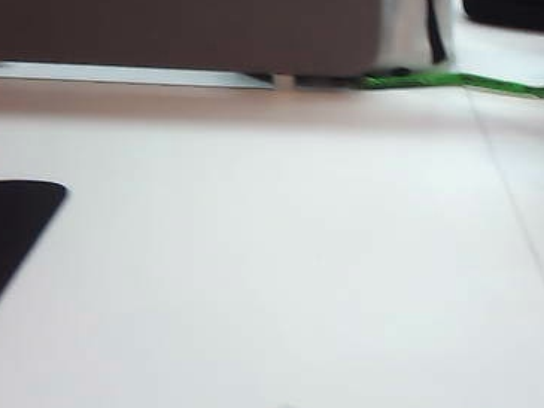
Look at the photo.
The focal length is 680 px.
For this image, determine the depth of pixel (212,264). -> 43.8 centimetres
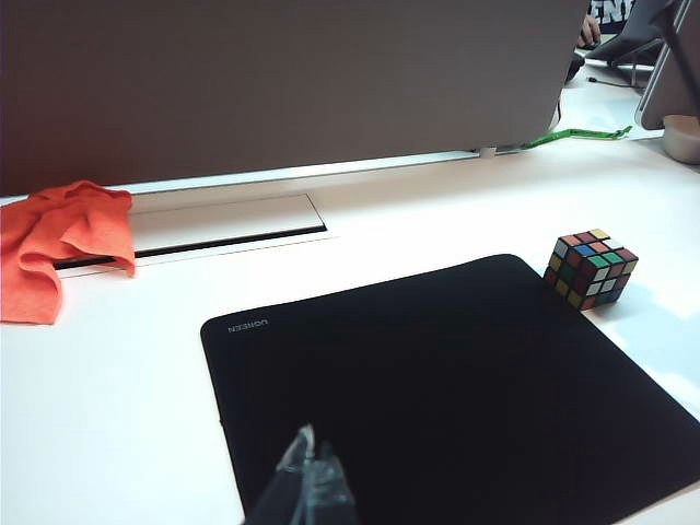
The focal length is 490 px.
For this image, determine the depth of pixel (637,76). -> 120.6 centimetres
